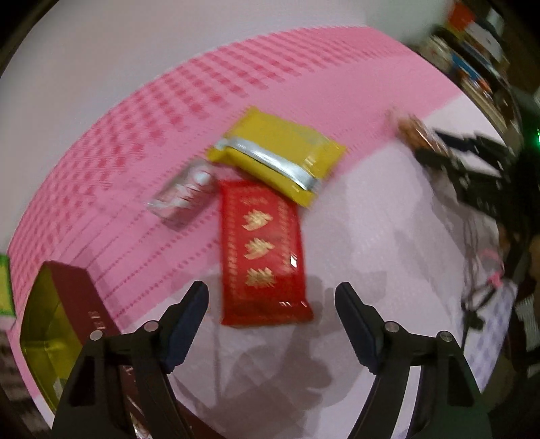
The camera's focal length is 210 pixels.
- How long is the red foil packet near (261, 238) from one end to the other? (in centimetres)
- 8.9 centimetres.
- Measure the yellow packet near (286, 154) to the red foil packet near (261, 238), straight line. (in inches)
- 2.3 inches.
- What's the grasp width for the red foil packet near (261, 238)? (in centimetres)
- 4.9 centimetres.
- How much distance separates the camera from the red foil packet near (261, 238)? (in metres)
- 0.127 metres.
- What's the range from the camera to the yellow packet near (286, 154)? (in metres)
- 0.133 metres.
